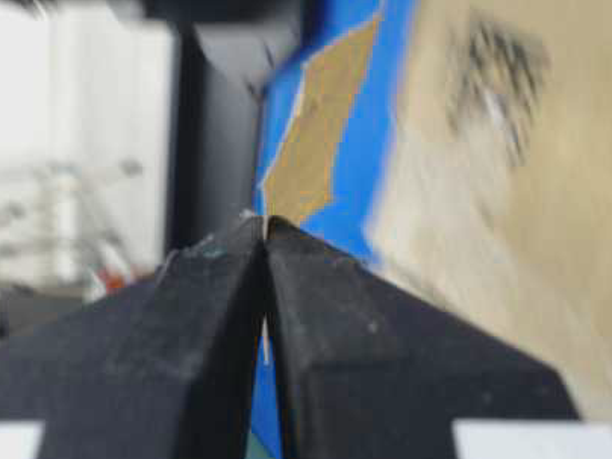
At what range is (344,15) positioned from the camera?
0.455 meters

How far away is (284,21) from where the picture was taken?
503 mm

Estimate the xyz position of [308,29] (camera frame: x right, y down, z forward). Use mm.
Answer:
(1, -102, 492)

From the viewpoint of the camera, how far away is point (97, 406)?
2.75 inches

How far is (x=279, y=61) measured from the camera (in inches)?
20.38

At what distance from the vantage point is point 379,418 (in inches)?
2.81

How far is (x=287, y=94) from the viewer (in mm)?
532

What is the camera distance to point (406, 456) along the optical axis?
68 millimetres

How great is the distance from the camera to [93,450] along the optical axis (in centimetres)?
6.6

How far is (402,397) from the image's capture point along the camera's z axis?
2.88 inches
